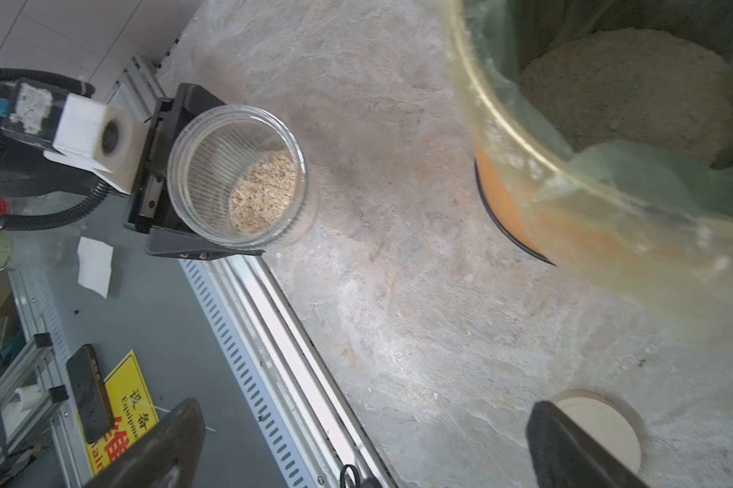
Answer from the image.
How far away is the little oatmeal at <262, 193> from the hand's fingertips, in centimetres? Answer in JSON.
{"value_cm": 19.9}
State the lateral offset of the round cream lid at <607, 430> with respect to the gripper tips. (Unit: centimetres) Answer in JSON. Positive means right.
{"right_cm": 22.7}
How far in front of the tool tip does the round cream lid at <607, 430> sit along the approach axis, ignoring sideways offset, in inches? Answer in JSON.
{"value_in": 5.5}
